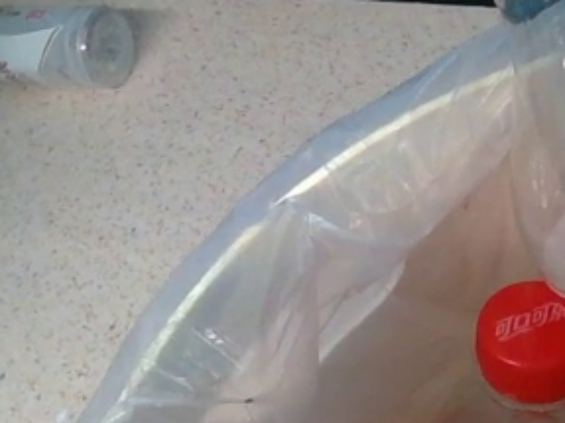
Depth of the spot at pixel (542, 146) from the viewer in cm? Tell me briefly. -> 16.2cm from the camera.
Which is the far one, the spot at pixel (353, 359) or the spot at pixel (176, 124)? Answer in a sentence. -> The spot at pixel (176, 124) is more distant.
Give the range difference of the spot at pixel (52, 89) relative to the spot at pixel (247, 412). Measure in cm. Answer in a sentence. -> The gap is 56.7cm.
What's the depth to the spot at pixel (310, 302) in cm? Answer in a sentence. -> The depth is 17.1cm.
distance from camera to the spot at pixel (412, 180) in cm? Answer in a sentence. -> It's 17.3cm away.
